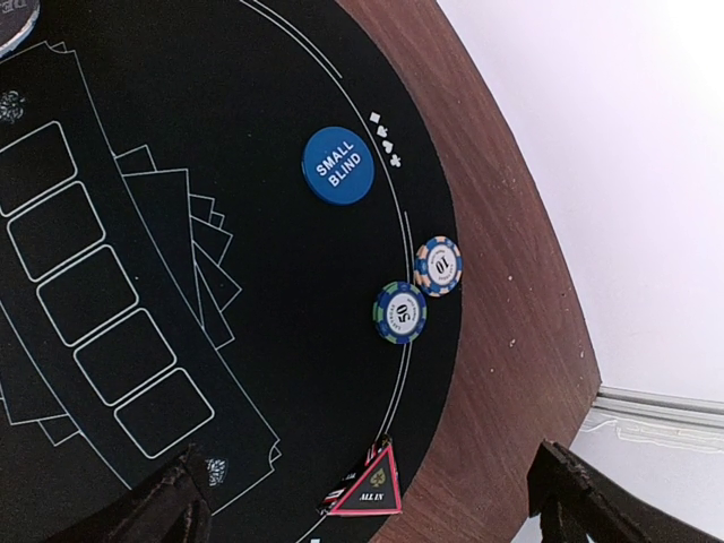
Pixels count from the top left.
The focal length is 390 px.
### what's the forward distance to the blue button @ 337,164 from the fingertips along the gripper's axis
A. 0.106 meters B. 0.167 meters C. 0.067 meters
B

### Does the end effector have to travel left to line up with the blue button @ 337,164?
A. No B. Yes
B

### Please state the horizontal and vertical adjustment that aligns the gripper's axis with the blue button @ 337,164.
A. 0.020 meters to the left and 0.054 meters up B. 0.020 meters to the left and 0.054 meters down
A

